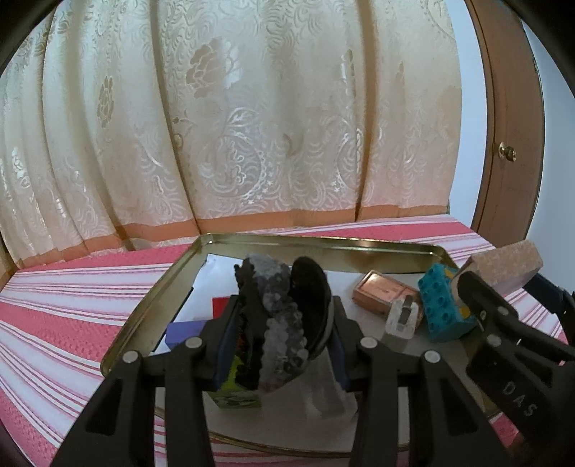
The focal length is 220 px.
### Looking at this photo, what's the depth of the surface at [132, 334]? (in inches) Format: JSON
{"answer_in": 5.3}

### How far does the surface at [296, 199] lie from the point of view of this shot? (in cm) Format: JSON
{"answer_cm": 34.7}

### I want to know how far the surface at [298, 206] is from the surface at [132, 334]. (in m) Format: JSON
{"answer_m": 0.295}

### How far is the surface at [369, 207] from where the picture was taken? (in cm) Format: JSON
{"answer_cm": 36.2}

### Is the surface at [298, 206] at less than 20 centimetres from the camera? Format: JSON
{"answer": false}

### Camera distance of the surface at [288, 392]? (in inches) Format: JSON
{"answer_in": 5.3}

